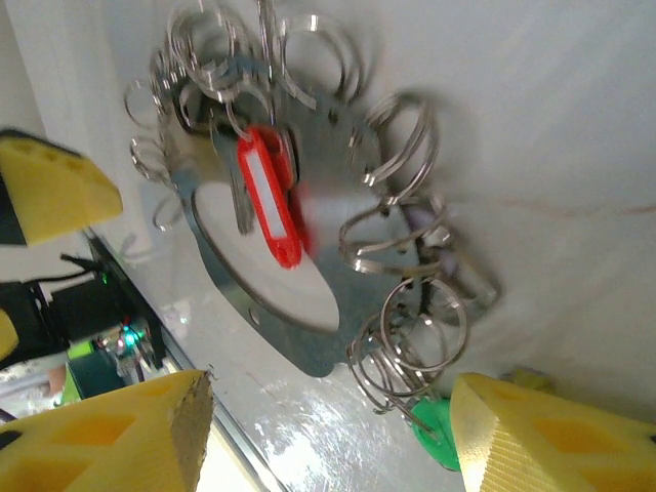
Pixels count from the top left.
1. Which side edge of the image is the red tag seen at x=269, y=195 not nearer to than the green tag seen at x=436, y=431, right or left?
Right.
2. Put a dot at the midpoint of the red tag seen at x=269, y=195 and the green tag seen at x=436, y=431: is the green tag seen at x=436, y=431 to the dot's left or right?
Right.
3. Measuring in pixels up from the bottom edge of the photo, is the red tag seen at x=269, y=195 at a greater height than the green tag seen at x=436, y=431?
Yes.
